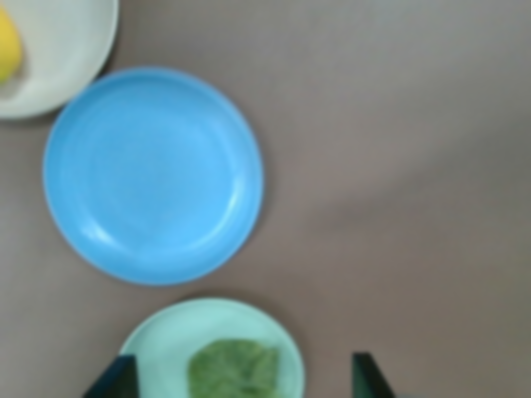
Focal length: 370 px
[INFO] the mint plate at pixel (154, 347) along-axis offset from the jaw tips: 21 cm
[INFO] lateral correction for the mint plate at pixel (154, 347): left
